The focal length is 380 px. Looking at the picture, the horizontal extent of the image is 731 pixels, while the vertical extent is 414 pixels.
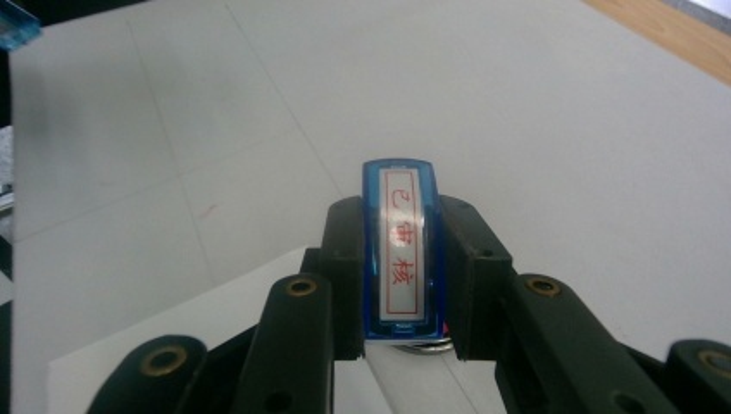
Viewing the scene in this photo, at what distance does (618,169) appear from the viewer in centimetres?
24.7

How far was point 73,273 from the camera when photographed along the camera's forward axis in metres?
0.224

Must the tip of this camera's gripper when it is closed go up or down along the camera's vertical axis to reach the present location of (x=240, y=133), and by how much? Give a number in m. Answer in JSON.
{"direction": "up", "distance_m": 0.061}

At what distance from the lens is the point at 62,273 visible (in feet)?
0.736

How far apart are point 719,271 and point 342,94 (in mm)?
265

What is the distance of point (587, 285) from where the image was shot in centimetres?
20.5

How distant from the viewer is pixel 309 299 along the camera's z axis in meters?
0.068

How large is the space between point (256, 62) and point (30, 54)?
217 mm

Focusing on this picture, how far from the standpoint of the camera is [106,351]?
0.198 meters

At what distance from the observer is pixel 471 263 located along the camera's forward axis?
7.5 centimetres

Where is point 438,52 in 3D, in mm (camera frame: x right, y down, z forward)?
(64, -132, 321)

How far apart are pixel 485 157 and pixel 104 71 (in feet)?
1.085

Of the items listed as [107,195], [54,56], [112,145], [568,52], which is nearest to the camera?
[107,195]

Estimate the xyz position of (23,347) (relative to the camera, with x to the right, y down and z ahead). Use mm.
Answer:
(-184, 76, 201)

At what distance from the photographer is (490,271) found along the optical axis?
0.075 m

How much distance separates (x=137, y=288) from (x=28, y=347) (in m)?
0.059

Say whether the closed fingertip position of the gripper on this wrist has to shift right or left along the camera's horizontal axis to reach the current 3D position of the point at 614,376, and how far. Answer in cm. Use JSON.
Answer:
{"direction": "right", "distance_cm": 2.5}

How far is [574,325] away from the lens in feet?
0.197

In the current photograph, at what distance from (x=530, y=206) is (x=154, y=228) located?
0.783ft

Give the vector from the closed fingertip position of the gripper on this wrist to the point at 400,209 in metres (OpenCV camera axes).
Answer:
(0.000, -0.006, -0.018)

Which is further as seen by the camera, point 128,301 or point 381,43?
point 381,43

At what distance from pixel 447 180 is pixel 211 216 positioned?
156 mm

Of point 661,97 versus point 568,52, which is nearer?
point 661,97

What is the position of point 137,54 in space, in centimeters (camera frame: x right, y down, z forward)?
(-20.7, -13.8, 33.8)

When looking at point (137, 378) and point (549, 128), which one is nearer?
point (137, 378)

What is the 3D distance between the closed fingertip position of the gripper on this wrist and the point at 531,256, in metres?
0.137

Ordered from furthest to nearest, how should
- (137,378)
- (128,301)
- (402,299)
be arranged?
(128,301), (402,299), (137,378)
